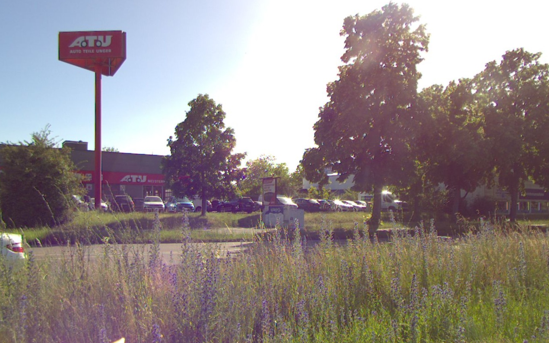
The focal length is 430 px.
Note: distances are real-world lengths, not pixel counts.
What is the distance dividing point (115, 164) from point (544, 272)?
178 feet

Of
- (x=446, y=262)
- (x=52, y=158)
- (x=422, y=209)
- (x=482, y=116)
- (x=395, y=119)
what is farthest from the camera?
(x=422, y=209)

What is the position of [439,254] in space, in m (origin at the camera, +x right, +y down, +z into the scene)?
(2.57, 1.26, 7.00)

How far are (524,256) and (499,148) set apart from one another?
3507 cm

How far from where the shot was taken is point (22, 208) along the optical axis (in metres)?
25.6

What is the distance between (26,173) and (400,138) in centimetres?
2682

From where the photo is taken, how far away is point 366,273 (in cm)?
530

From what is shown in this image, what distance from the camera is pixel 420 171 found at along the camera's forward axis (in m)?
38.5

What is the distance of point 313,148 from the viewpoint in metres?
34.7

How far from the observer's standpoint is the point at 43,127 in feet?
84.3

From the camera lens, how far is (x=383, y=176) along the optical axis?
3439 cm

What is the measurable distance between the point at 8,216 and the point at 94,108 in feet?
37.4

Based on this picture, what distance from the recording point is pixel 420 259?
18.7 ft

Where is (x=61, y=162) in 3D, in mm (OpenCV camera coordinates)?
(-13495, -598, 25622)

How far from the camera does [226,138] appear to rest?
31194 mm

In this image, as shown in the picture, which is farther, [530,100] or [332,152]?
[530,100]

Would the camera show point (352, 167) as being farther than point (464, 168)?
No

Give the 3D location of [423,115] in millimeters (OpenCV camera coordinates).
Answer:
(10609, -3819, 32755)

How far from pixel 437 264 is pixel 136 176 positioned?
54.2 meters

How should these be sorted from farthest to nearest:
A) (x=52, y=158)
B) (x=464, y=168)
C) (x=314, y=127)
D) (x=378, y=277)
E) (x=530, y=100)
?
1. (x=530, y=100)
2. (x=464, y=168)
3. (x=314, y=127)
4. (x=52, y=158)
5. (x=378, y=277)

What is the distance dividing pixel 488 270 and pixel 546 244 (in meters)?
3.03

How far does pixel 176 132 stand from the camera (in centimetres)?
3213

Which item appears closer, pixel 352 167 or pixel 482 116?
pixel 352 167
